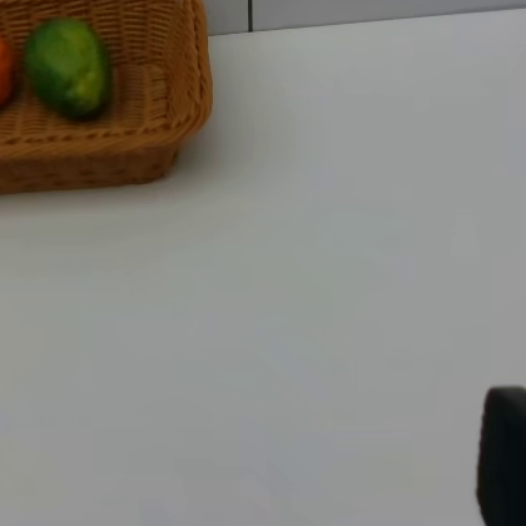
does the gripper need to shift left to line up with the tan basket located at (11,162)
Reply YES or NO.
YES.
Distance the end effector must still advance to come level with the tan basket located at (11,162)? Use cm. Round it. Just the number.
38
